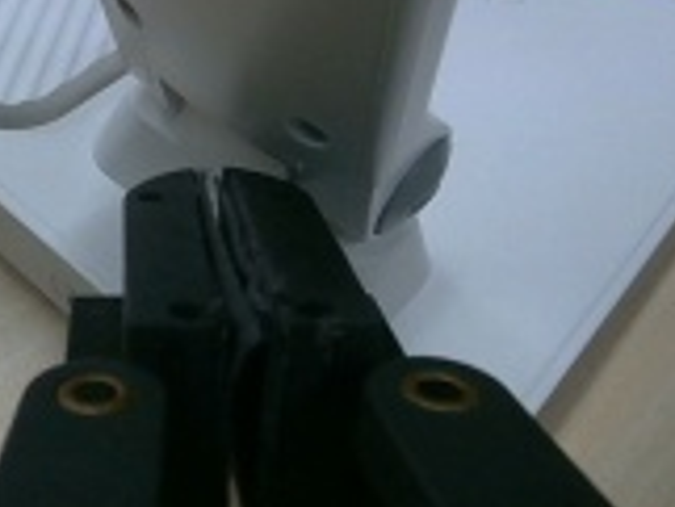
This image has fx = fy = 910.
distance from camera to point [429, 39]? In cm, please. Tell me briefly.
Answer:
6.5 centimetres from the camera.
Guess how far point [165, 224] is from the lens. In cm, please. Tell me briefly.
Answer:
9.0 centimetres.
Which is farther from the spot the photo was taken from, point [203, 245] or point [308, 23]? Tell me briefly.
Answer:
Point [203, 245].
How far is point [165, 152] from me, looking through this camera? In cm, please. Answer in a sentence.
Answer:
It's roughly 10.6 centimetres from the lens.
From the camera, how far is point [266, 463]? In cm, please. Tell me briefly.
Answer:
Roughly 7.9 centimetres.
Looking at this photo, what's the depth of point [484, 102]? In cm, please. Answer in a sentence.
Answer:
Point [484, 102] sits about 14.9 centimetres away.
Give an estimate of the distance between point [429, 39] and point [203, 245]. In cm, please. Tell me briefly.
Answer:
Looks like 3.3 centimetres.
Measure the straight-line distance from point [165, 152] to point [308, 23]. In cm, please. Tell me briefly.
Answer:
Looks like 4.5 centimetres.
